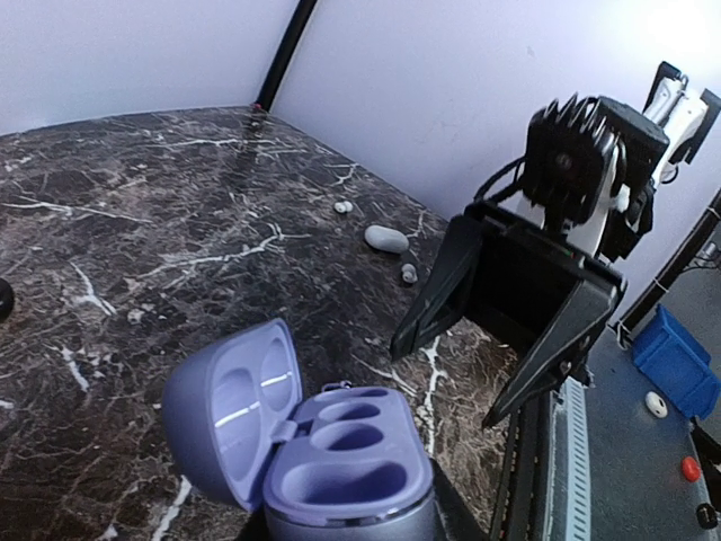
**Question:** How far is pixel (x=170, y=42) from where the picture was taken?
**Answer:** 54.4 cm

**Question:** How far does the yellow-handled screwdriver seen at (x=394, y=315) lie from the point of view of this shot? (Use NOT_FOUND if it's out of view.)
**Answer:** NOT_FOUND

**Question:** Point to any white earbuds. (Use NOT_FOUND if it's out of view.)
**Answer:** (x=409, y=273)

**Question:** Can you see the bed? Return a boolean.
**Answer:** false

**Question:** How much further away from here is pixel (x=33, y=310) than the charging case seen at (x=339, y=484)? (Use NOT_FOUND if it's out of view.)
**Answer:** 16.8 cm

